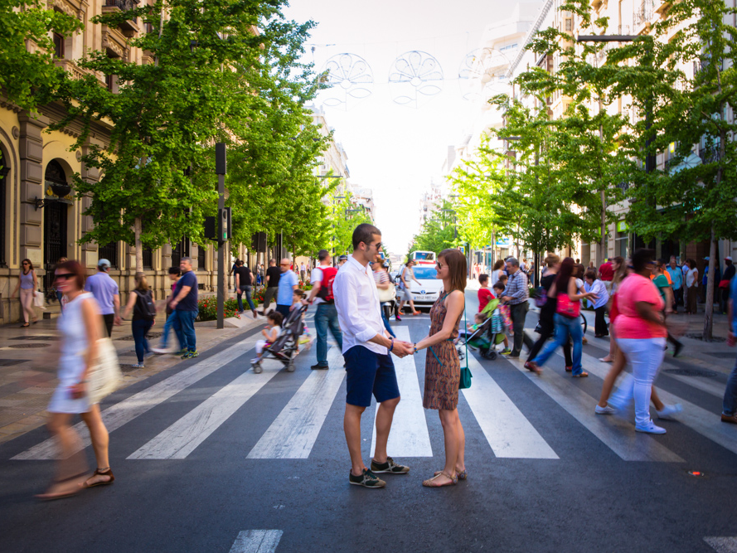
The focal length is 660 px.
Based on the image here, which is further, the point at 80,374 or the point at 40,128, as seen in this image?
the point at 40,128

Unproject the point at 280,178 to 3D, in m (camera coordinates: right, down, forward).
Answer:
(-3.39, -3.78, 25.28)

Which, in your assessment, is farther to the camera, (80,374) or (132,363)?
(132,363)

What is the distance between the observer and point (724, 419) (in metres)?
6.90

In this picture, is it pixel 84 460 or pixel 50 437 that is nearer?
pixel 84 460

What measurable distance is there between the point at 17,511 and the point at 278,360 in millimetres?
6199

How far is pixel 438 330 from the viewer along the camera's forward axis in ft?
15.9

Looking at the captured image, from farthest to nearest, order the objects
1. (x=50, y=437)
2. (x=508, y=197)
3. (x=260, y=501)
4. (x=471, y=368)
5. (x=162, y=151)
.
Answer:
1. (x=508, y=197)
2. (x=162, y=151)
3. (x=471, y=368)
4. (x=50, y=437)
5. (x=260, y=501)

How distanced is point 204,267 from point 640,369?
32.2 metres

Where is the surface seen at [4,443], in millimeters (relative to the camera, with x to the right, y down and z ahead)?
(-3404, 1558, 6083)

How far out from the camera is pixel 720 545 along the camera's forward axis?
378 centimetres

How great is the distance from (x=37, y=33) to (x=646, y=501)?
9902 mm

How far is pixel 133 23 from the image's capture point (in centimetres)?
2272

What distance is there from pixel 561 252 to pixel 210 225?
99.7 ft

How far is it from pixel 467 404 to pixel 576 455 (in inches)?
87.3

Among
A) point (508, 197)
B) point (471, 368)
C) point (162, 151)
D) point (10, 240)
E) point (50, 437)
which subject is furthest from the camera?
point (508, 197)

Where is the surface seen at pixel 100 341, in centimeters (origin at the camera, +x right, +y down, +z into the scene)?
(-197, 48, 479)

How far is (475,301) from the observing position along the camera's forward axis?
28.2 metres

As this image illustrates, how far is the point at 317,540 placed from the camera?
3820mm

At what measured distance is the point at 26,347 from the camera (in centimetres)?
1246

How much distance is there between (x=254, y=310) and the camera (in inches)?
797

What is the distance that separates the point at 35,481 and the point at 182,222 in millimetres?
11431

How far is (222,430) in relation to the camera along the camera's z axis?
6.44 meters
